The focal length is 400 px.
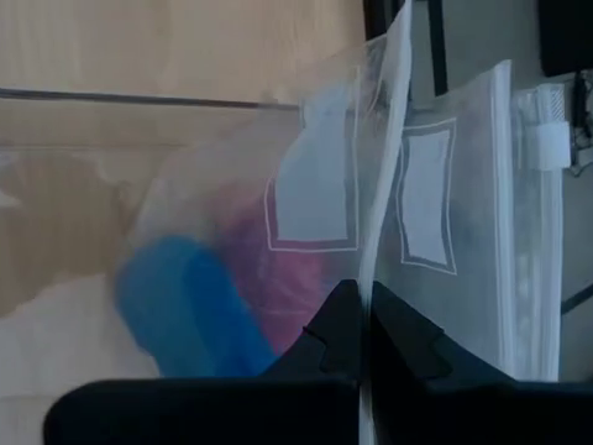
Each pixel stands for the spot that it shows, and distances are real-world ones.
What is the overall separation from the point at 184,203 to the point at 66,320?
0.079m

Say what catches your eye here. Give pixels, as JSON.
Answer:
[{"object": "pink roll", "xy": [281, 291]}, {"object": "clear plastic bag", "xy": [330, 186]}]

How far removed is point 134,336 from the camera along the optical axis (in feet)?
0.694

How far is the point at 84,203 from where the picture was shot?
0.196 metres

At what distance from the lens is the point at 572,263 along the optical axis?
205.9cm

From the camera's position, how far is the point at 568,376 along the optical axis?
2.130m

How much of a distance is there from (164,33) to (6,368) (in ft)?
0.576

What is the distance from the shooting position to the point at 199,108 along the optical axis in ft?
0.723

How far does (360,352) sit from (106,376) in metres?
0.186

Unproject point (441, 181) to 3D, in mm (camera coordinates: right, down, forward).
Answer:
(52, -15, 140)

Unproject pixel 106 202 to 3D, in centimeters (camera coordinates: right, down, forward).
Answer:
(-9.2, -1.0, 20.0)

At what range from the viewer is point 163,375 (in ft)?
0.704

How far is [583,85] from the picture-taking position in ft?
6.169

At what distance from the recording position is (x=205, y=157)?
22.3 centimetres

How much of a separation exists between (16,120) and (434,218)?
0.597 feet

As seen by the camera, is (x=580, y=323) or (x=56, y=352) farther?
(x=580, y=323)

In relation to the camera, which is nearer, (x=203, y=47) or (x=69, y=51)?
(x=69, y=51)

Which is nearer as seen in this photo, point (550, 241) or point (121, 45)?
point (550, 241)
